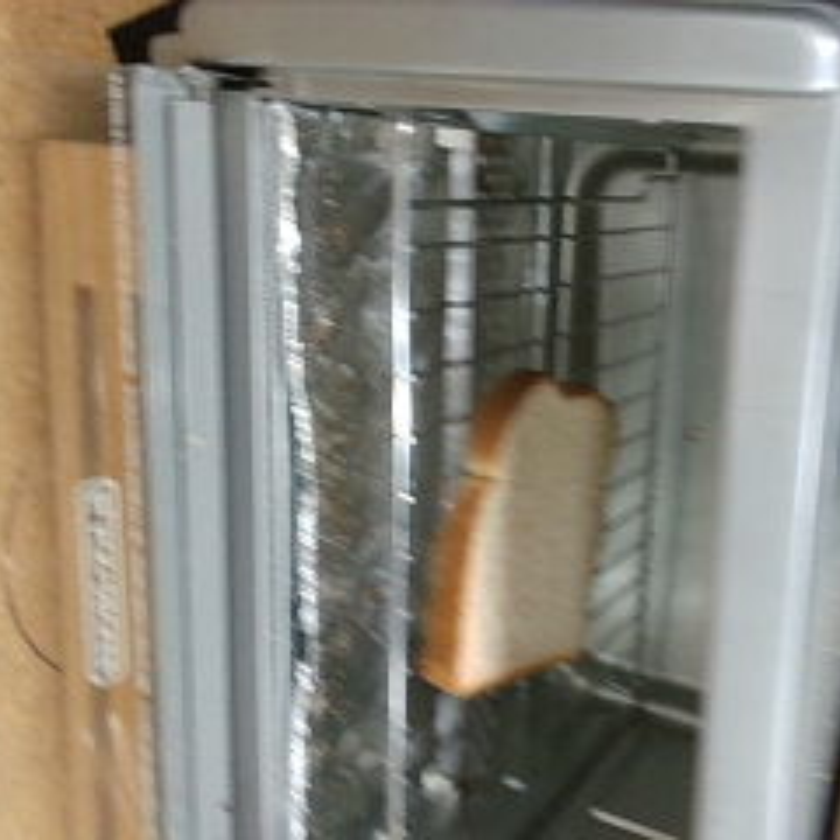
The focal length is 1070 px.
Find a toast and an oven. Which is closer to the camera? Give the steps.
Toast: at (516, 533), depth ≈ 34.8 cm
Oven: at (831, 211), depth ≈ 26.4 cm
Comparison: 26.4 < 34.8
Closer: oven
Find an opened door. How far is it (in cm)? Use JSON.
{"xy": [166, 386], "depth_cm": 31.3}
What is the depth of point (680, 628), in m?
0.528
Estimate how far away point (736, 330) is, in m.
0.273
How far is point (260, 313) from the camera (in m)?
0.320
